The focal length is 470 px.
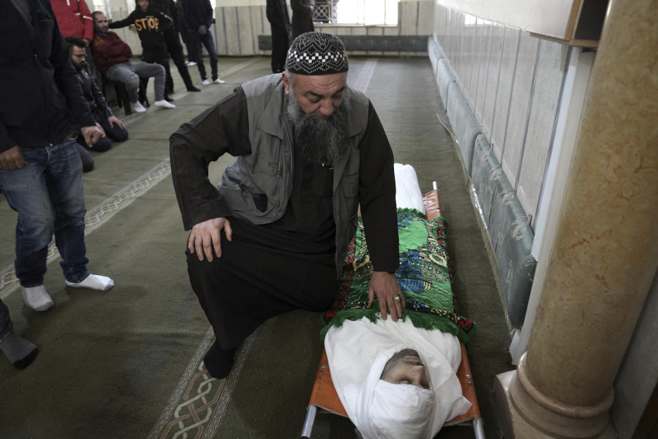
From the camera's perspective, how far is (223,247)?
5.87 feet

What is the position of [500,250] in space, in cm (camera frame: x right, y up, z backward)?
(81, -14, -221)

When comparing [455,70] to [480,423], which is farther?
[455,70]

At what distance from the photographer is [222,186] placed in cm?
197

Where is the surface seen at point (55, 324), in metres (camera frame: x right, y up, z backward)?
(-1.27, -0.49, -2.19)

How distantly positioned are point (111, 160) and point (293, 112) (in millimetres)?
3313

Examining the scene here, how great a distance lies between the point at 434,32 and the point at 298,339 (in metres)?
8.53

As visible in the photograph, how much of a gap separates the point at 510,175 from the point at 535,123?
49 centimetres

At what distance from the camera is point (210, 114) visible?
5.76 feet

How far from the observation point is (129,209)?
11.1 feet

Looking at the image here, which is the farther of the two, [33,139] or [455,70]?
[455,70]

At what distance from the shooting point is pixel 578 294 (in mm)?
1255

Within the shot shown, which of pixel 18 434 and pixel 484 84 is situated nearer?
pixel 18 434

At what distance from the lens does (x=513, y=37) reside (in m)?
2.50

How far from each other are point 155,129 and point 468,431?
15.7ft

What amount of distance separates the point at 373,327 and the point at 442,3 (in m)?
7.00

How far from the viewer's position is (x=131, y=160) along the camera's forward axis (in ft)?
14.4

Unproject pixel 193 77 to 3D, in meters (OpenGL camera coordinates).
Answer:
(-2.41, 2.52, -8.35)

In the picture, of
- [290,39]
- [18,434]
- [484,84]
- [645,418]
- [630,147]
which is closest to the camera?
[630,147]

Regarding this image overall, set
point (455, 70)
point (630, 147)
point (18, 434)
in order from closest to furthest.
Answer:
point (630, 147) → point (18, 434) → point (455, 70)

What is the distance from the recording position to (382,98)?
21.2 ft

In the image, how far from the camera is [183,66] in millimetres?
6707

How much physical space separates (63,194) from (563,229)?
6.69 ft
